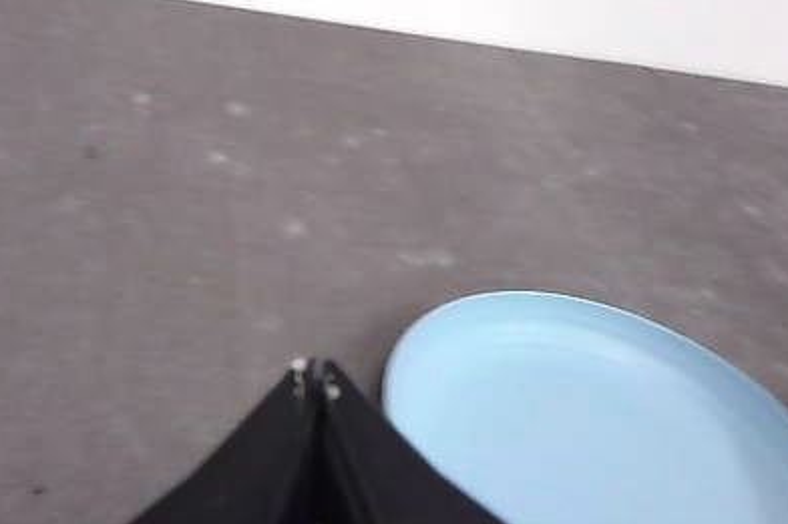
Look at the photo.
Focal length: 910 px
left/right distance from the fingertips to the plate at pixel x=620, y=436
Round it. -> right by 14 cm
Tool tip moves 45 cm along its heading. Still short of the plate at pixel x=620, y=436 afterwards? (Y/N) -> N
